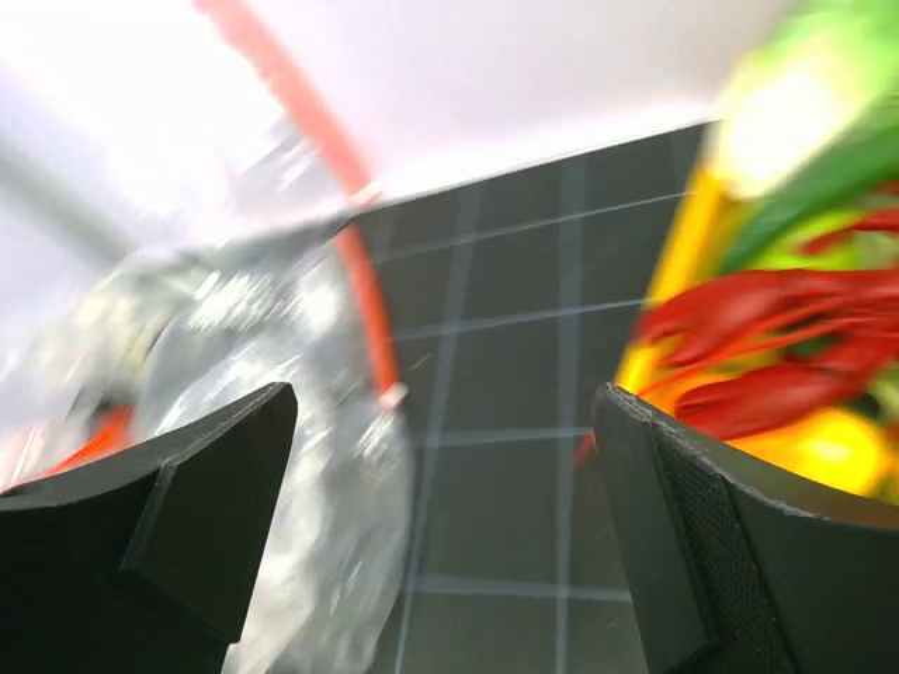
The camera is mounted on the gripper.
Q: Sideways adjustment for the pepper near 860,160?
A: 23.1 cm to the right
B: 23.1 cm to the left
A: A
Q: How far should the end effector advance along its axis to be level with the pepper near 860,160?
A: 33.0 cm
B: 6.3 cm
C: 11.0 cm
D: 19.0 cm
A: D
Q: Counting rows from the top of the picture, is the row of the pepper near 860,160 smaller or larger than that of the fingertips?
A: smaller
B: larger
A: A
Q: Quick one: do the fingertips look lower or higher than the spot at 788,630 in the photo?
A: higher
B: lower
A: A
